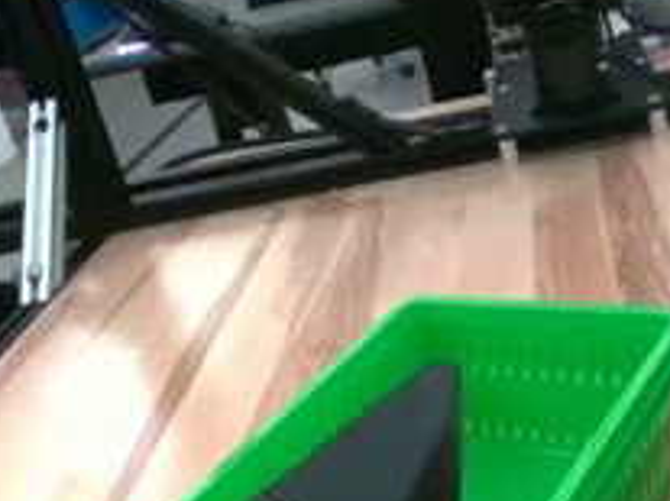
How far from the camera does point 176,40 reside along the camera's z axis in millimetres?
844

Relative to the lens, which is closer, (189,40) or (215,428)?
(215,428)

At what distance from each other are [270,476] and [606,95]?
1.676 ft

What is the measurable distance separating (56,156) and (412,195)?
28.1 centimetres

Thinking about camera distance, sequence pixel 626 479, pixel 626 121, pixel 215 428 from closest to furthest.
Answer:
1. pixel 626 479
2. pixel 215 428
3. pixel 626 121

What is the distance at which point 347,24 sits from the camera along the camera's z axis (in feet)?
4.267

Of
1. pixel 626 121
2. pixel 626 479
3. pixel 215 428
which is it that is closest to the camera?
pixel 626 479

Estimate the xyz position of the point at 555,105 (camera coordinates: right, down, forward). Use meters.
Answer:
(0.168, -0.111, 0.777)

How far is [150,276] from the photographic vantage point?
0.772 meters

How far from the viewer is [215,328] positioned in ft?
2.142

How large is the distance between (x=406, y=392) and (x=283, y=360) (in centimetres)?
49.3

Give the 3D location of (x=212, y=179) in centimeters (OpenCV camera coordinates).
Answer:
(-9.9, -6.0, 89.4)

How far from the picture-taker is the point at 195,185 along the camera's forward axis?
89.7 cm

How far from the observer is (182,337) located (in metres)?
0.656

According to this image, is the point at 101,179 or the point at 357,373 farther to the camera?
the point at 101,179

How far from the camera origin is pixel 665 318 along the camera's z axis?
0.339m

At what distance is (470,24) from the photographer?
117.3cm

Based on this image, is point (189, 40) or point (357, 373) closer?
point (357, 373)

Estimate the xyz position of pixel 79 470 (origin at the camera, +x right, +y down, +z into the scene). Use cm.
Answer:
(-12.3, 10.8, 54.1)

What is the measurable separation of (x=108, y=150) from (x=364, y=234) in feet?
0.835

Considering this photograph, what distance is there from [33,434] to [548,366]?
32.6 cm

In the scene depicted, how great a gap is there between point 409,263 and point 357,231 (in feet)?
0.297

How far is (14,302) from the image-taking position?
84.3 cm
